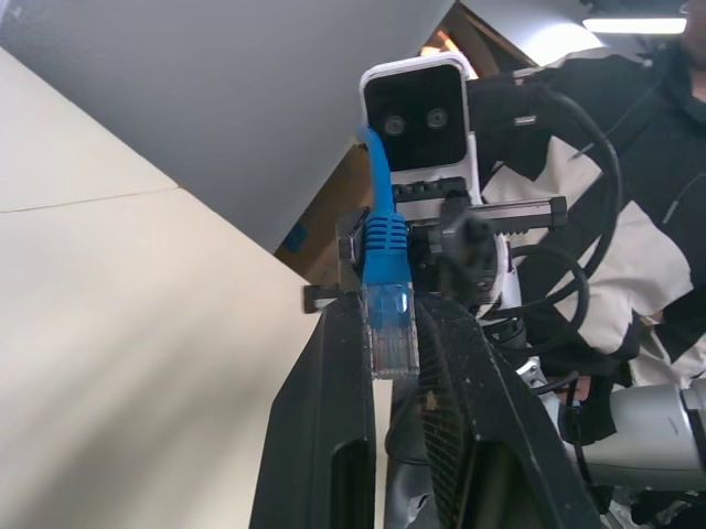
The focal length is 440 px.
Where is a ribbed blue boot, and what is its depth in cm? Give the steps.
Position in the image: (386, 246)
Opposite edges: (362, 255), (406, 251)
Size in the image = √((406 − 362)² + (255 − 251)²) = 44 px
Physical size ≈ 1.1 cm
Depth = focal length × physical size ÷ size in the image = 440 × 1.1 ÷ 44 = 11.0 cm
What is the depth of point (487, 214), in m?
0.16
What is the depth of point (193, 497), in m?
0.26
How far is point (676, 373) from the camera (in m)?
0.78
